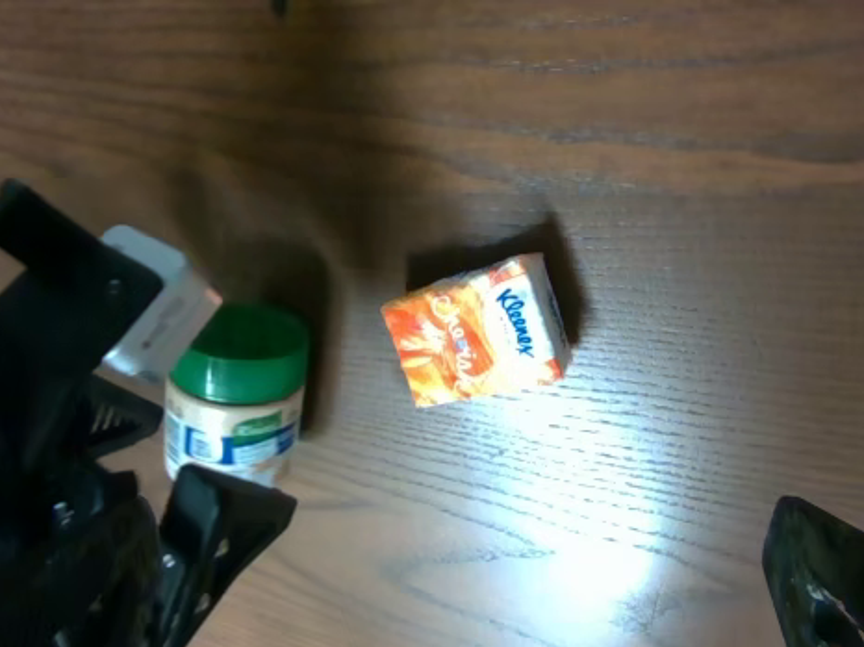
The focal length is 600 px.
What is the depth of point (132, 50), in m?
0.309
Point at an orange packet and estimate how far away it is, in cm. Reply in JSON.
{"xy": [479, 336], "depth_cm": 25.0}
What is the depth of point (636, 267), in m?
0.249
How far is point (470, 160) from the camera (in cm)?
26.1
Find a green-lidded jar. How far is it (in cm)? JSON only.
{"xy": [240, 377], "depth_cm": 28.0}
